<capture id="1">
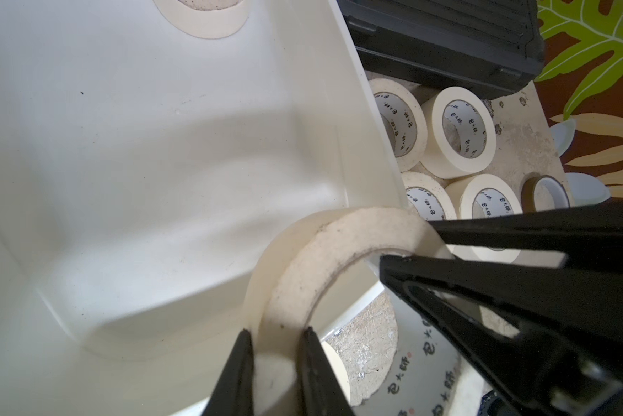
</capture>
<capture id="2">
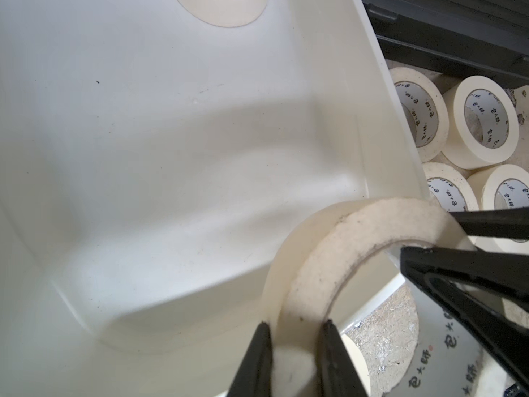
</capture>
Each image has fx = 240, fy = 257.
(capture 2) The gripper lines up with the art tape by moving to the right.
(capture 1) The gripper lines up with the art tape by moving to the right.
